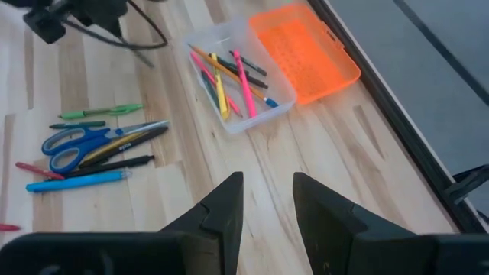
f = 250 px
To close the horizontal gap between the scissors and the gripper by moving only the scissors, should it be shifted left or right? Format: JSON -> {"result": "right"}
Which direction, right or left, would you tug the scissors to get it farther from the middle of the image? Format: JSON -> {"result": "left"}
